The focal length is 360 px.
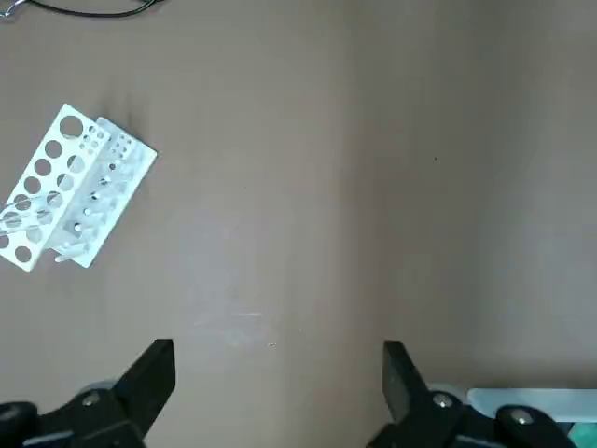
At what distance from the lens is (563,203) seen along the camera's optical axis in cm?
56.7

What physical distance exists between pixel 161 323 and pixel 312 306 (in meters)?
0.25

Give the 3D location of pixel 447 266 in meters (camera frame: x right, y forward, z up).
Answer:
(0.236, 0.580, -0.060)

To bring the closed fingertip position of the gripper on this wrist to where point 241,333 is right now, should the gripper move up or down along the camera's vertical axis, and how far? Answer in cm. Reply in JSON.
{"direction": "down", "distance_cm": 12.1}

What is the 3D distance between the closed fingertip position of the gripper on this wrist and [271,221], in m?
0.42

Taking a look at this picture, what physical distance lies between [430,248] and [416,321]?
0.401 feet

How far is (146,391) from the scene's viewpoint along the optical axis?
0.12m

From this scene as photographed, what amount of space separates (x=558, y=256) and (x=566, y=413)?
0.792ft

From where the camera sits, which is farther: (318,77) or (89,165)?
(318,77)

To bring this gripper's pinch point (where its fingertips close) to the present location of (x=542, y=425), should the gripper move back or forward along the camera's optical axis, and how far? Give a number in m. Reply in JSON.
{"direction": "back", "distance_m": 0.070}

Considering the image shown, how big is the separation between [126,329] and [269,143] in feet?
1.26

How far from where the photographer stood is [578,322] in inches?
23.33

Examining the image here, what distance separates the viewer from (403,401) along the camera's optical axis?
0.11m

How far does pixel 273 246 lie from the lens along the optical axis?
576mm

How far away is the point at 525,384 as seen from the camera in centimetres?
60.6

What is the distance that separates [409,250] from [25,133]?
0.62 meters

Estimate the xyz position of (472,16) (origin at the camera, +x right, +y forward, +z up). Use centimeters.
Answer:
(25.5, 53.1, 31.6)

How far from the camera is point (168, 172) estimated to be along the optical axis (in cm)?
56.1

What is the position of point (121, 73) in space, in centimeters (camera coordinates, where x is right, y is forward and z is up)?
(-26.9, 54.2, 23.6)

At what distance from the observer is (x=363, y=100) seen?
547mm

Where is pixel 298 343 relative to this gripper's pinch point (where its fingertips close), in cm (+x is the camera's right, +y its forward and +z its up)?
(0.6, 44.0, -13.9)

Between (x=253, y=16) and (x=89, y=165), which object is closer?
(x=89, y=165)

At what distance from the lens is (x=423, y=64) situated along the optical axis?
54.0 centimetres

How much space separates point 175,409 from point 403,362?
61.0cm
